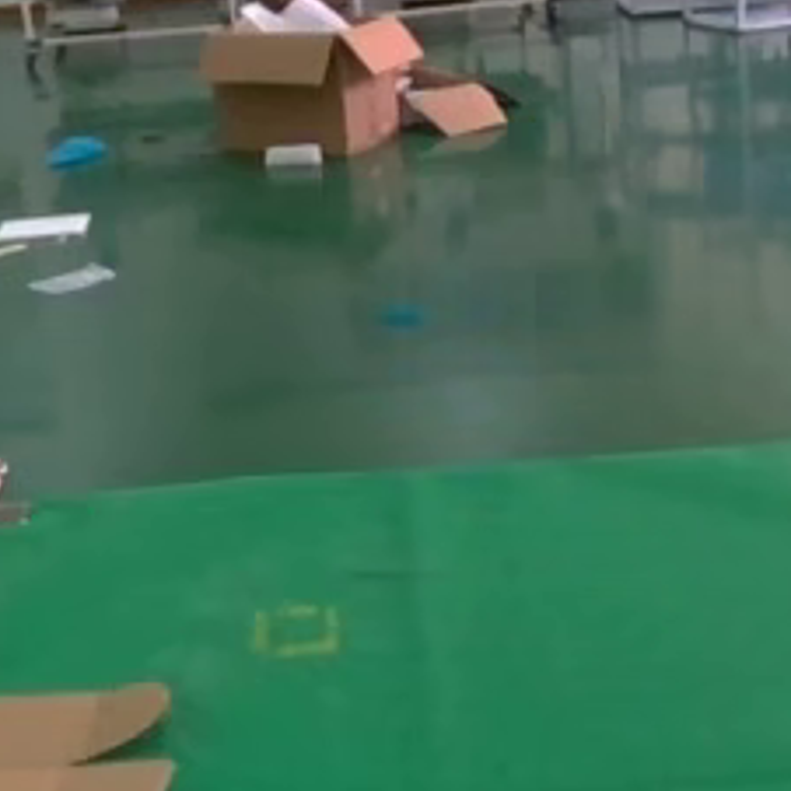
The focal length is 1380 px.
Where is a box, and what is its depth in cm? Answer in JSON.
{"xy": [285, 92], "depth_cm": 443.2}
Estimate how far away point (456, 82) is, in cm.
516.8
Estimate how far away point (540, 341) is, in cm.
316.4
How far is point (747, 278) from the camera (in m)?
3.46
